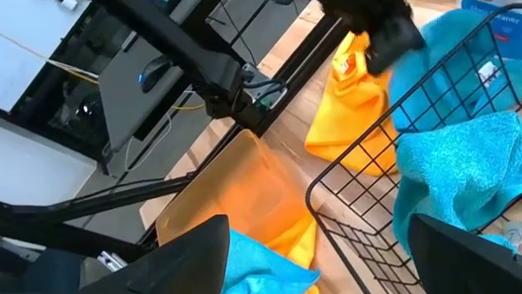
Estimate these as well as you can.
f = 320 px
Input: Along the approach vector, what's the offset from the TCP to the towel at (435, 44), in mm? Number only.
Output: 311
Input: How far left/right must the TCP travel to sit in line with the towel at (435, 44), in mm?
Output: 157 to the right
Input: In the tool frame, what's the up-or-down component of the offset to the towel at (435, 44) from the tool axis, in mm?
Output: 65 up
